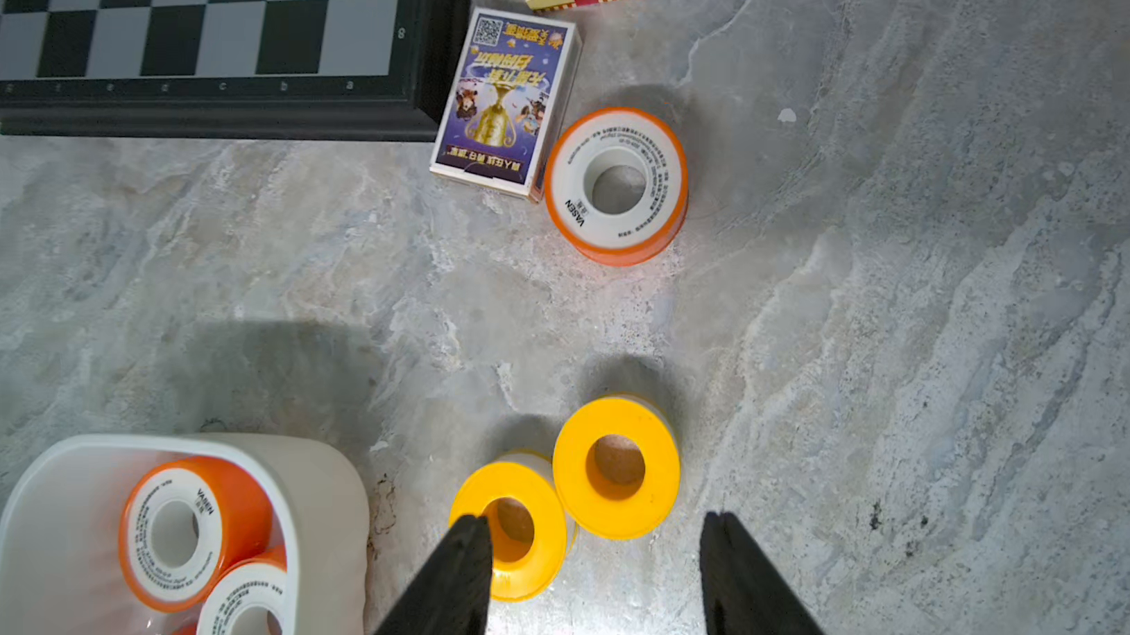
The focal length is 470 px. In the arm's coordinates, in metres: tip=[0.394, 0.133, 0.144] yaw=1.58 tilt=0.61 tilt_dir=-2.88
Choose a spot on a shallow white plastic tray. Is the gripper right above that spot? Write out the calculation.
Shallow white plastic tray: at (66, 620)
Spot straight below the gripper: (633, 430)
Gap right in the picture ≈ -0.285 m
Gap up in the picture ≈ -0.094 m
Picture right, in the arm's axes = (cos(yaw), sin(yaw)) = (cos(1.58), sin(1.58)) = (-0.009, 1.000)
Picture up, in the arm's axes = (-sin(yaw), cos(yaw)) = (-1.000, -0.009)
Move = gap right × picture right + gap up × picture up = -0.285 × (-0.009, 1.000) + (-0.094) × (-1.000, -0.009) = (0.097, -0.284) m
Goal = tip + move = (0.394, 0.133) + (0.097, -0.284) = (0.491, -0.151) m
Distance to move = √(0.097² + (-0.284)²) = 0.300 m
Lined up (within 0.02 m)? 0.300 ≥ 0.02, so no
